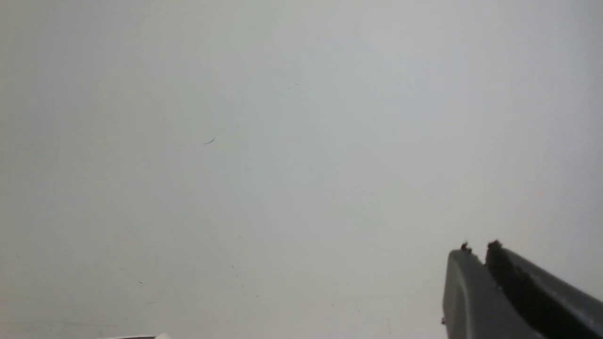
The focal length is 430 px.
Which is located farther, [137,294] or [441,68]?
[137,294]

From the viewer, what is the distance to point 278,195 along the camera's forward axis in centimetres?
76.1

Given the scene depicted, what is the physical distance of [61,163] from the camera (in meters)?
0.773

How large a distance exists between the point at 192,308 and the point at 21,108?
0.474 metres

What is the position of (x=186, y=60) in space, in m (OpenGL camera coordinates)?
(-0.211, 0.199, -0.728)

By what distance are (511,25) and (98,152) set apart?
0.733 metres

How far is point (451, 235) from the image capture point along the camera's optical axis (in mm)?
750

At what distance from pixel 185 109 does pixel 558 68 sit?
621 millimetres

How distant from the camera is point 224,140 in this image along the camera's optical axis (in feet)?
2.451

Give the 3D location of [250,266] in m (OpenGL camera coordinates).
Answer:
(-0.111, -0.165, -0.793)

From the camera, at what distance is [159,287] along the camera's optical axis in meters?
0.812

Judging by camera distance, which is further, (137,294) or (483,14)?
(137,294)

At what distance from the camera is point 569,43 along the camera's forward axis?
2.253 feet

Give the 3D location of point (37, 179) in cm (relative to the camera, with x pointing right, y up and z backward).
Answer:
(-49.7, -0.4, -78.2)

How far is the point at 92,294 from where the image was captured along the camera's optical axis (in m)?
0.822

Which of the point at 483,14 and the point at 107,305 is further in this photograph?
the point at 107,305

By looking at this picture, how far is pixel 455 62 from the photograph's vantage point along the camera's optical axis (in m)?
0.702

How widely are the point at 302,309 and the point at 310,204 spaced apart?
0.673 ft

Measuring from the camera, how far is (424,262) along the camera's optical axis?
2.507ft

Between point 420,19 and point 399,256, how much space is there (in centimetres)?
40.6

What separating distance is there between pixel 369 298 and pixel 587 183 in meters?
0.418
